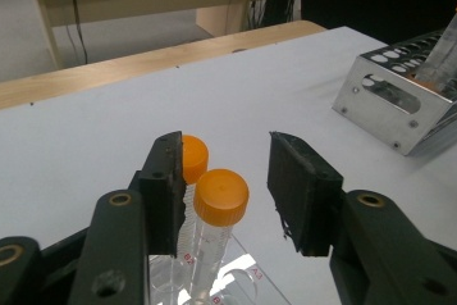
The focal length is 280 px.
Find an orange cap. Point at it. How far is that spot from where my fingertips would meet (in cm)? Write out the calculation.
Where the fingertips would meet: at (222, 156), depth ≈ 11.2 cm
Orange cap: at (222, 192), depth ≈ 10.5 cm
Ahead = object depth - fingertip depth = 10.5 - 11.2 = -0.7 cm
Right of the fingertips ≈ -0.1 cm
Down from the fingertips ≈ 1.4 cm
Total distance = √(ahead² + right² + down²) = √((-0.7)² + (-0.1)² + 1.4²) = 1.6 cm
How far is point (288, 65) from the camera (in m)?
0.436
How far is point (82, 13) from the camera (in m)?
1.315
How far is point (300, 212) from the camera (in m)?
0.083
